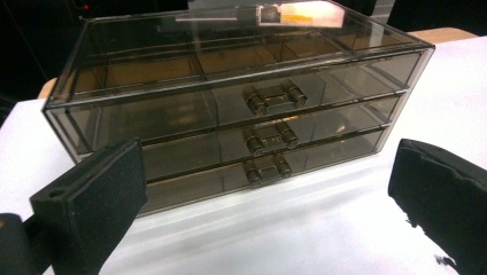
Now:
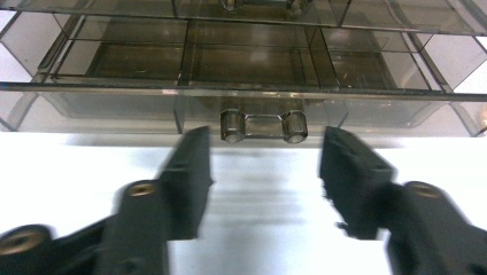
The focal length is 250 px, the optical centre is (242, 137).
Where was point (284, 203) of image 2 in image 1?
[315, 237]
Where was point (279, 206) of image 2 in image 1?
[313, 240]
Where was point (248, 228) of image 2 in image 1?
[298, 264]
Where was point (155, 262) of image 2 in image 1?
on the gripper
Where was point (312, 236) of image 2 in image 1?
[346, 256]
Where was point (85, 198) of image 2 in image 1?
out of view
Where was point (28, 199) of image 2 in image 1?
out of view
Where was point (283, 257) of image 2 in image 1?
out of view
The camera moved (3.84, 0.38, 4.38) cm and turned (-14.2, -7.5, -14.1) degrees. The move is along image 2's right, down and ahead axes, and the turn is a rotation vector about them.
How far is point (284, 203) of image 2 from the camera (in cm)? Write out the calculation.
Match in image 1: (315, 237)
Lens distortion: small
With the camera's turn undone = (315, 237) rotated by (14.2, 7.5, 14.1) degrees = (326, 191)
Parallax in x = 326 − 284 = 42 px
Pixels from centre = 326 − 242 = 84 px
Depth = (focal length × move right − pixels from centre × move ahead) ÷ parallax = (250 × 3.84 − 84 × 4.38) ÷ 42 = (960 − 367.92) ÷ 42 = 592.08 ÷ 42 = 14.1 cm
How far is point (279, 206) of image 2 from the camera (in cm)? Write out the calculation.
Match in image 1: (313, 240)
Lens distortion: small
With the camera's turn undone = (313, 240) rotated by (14.2, 7.5, 14.1) degrees = (323, 193)
Parallax in x = 323 − 279 = 44 px
Pixels from centre = 323 − 242 = 81 px
Depth = (focal length × move right − pixels from centre × move ahead) ÷ parallax = (250 × 3.84 − 81 × 4.38) ÷ 44 = (960 − 354.78) ÷ 44 = 605.22 ÷ 44 = 13.8 cm
